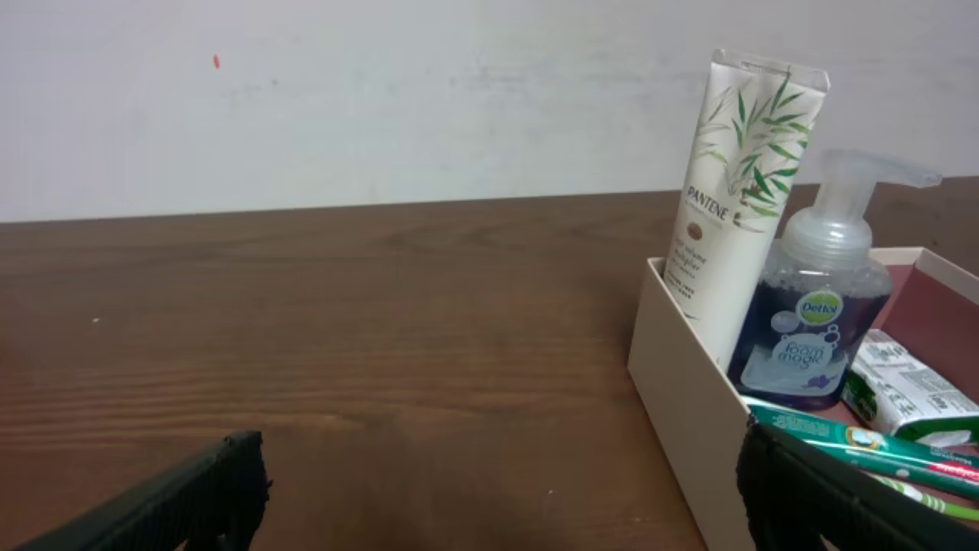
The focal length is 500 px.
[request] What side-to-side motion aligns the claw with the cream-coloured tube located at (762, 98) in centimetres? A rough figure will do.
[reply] right: 12 centimeters
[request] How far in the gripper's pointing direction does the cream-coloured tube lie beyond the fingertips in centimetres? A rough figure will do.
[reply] 16 centimeters
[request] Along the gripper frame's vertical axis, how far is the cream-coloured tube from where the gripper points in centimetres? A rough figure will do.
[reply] up: 5 centimeters
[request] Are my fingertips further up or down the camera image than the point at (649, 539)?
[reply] up
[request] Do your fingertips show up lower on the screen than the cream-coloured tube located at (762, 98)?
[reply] yes
